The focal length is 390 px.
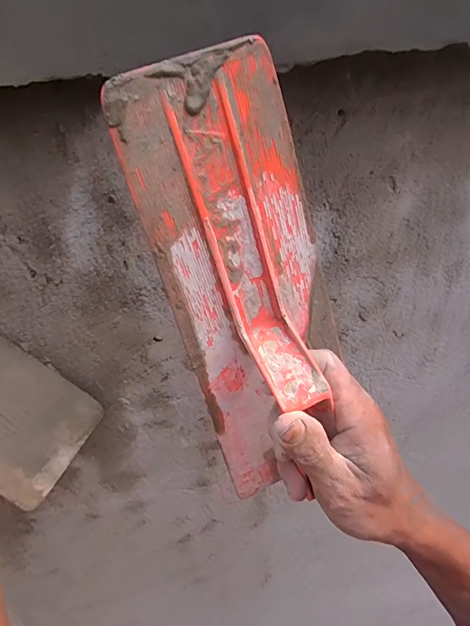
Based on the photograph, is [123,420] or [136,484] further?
[136,484]

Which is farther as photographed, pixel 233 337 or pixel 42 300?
pixel 42 300

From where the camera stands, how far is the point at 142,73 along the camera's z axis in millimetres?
171

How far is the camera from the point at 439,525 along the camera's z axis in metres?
0.241

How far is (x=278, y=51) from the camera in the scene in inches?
8.39

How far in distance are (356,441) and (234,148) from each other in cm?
17.1

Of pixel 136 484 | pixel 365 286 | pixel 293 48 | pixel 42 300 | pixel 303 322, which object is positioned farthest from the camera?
pixel 136 484

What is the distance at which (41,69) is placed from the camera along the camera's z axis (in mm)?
202

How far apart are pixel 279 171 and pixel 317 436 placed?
14.5cm

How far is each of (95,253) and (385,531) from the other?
0.891ft

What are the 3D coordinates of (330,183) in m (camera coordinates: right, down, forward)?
(0.073, -0.098, 0.297)

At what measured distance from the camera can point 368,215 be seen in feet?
1.032

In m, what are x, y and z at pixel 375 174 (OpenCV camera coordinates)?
(0.107, -0.106, 0.297)

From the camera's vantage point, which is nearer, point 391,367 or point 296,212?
point 296,212

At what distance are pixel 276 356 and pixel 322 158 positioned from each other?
0.152 m

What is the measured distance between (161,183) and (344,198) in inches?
6.58

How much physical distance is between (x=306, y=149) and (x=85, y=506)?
473 millimetres

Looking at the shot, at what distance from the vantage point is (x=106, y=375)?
0.370 meters

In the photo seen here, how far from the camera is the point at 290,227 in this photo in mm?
228

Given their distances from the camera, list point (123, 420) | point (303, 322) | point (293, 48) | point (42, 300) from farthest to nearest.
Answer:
1. point (123, 420)
2. point (42, 300)
3. point (303, 322)
4. point (293, 48)

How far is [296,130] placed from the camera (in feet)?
0.898

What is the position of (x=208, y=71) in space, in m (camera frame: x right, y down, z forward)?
(-0.012, -0.111, 0.179)

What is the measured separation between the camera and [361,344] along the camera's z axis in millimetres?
393
